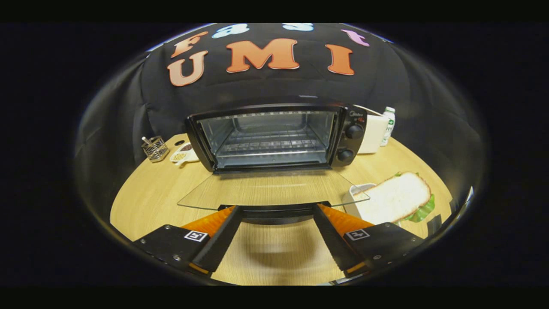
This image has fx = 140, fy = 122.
distant one of the white container near (353, 199), the surface at (360, 71) - The surface at (360, 71).
camera-to-surface at (171, 192) distance - 11.8 in.
distance camera to the surface at (282, 231) - 8.7 in.
